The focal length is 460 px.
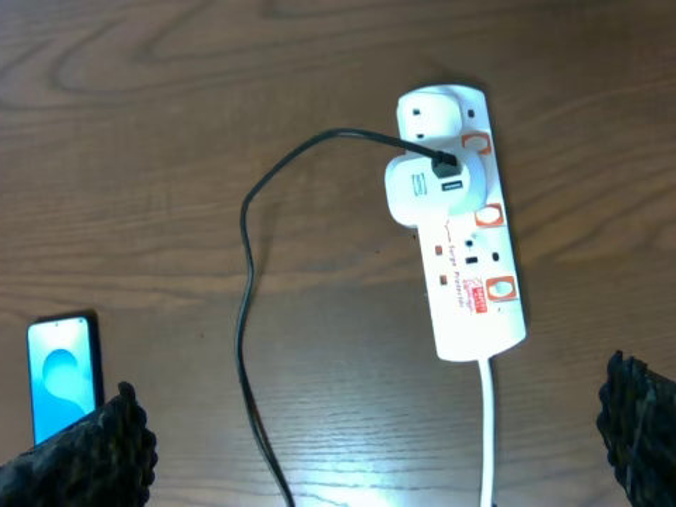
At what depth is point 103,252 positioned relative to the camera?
444mm

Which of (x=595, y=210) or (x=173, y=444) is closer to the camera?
(x=595, y=210)

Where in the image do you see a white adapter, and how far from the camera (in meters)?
(427, 183), 0.308 meters

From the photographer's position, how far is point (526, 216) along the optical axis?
343 mm

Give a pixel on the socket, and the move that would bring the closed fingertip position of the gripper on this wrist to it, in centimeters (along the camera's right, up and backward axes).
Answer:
[466, 247], offset (8.9, 3.9, -23.3)

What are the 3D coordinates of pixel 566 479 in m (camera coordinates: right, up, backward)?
(0.167, -0.165, -0.324)

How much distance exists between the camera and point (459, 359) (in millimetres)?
327

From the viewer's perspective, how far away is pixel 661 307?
0.315m

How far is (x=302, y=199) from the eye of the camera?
15.47 inches

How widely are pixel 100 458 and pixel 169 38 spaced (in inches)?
17.62

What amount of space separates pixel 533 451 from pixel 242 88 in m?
0.384

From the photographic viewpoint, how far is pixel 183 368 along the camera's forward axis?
16.25 inches

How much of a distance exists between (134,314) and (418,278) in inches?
10.37

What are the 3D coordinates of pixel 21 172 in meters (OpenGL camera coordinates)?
(-0.321, 0.083, -0.476)

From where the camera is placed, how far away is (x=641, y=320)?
1.043ft

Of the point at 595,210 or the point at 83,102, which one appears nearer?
the point at 595,210

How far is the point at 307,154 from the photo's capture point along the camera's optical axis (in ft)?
1.294

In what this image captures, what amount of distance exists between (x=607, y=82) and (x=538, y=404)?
24.9 centimetres
